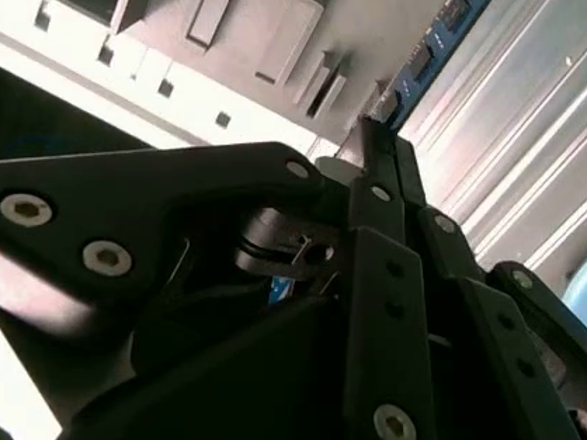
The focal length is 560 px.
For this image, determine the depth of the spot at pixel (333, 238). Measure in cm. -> 11.6 centimetres.
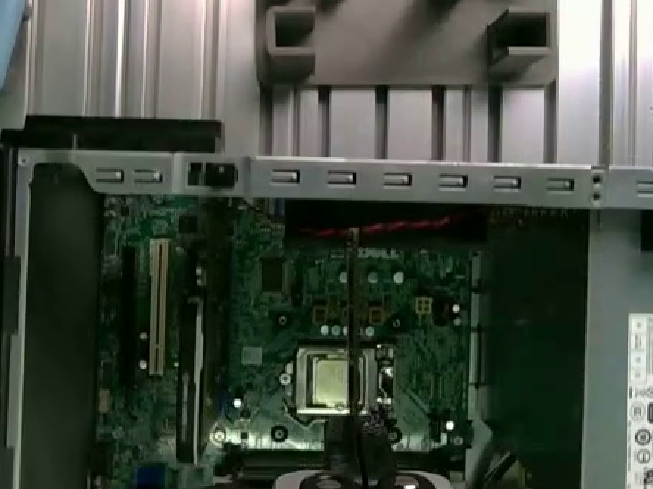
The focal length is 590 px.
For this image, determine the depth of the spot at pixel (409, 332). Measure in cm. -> 39.1 centimetres.
